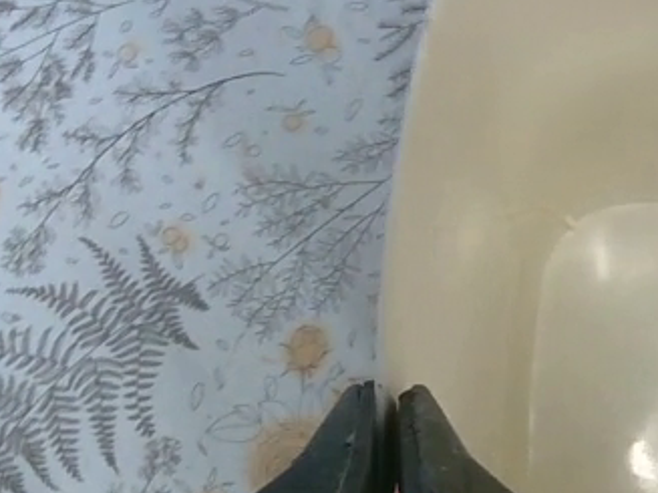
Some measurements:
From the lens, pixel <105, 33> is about 43.9 cm away.
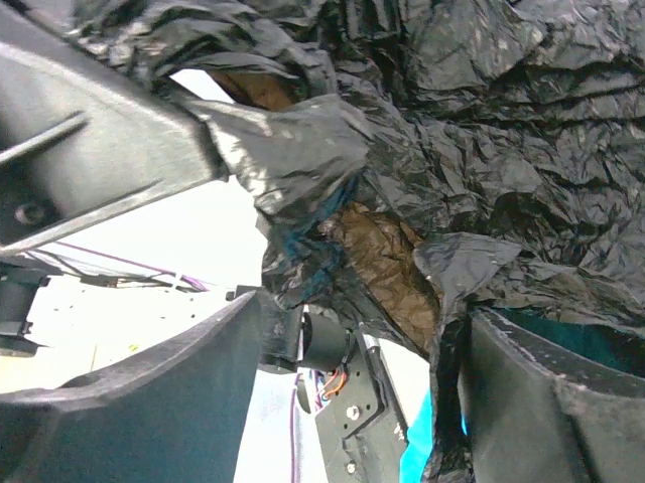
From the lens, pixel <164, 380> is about 7.8 cm away.
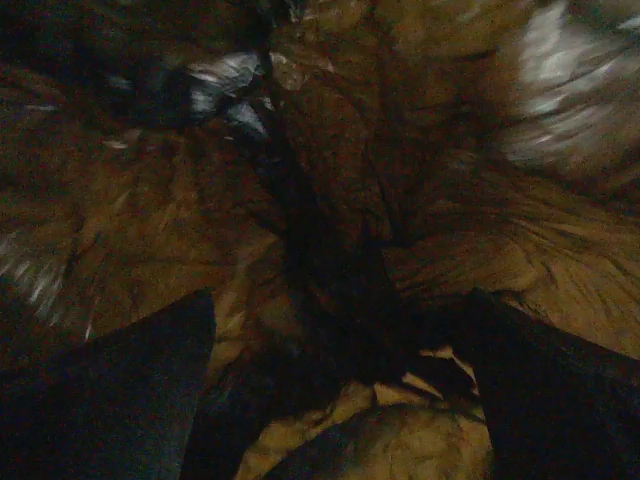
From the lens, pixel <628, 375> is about 7.1 cm away.
